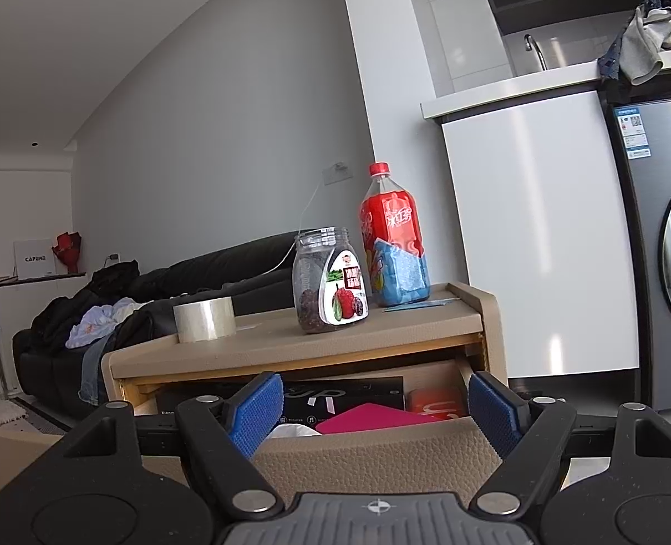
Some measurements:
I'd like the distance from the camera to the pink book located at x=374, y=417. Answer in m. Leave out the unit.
0.34

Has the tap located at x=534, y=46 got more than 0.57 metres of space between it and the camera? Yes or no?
Yes

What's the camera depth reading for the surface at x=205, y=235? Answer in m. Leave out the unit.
2.59

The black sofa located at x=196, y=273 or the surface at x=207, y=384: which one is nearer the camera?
surface at x=207, y=384

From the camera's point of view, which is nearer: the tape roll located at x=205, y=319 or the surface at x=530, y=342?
tape roll located at x=205, y=319

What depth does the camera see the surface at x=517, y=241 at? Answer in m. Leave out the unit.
1.03

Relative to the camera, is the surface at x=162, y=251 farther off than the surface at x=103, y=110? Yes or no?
No

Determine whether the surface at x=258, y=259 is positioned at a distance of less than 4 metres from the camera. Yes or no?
Yes

